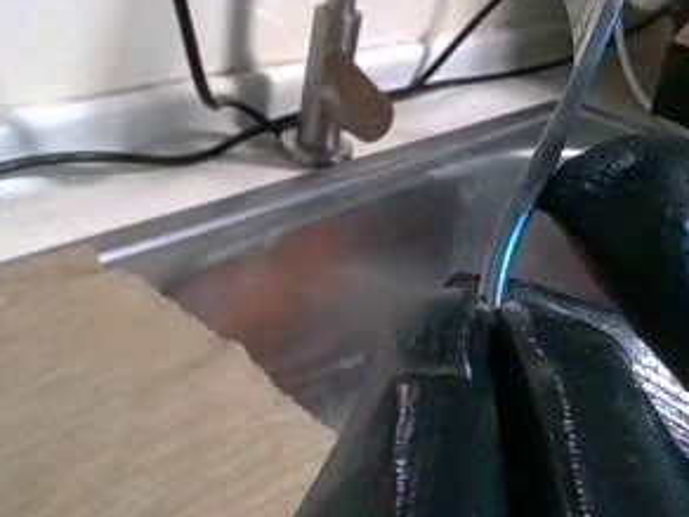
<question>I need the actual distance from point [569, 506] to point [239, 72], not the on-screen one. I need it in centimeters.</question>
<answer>55.9 cm.</answer>
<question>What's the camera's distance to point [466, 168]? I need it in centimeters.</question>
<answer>63.4 cm.</answer>
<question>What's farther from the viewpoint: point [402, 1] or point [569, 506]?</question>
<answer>Point [402, 1].</answer>
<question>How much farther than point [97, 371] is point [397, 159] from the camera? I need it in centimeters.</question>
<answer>24.4 cm.</answer>
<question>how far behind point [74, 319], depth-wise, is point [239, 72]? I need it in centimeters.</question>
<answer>21.4 cm.</answer>
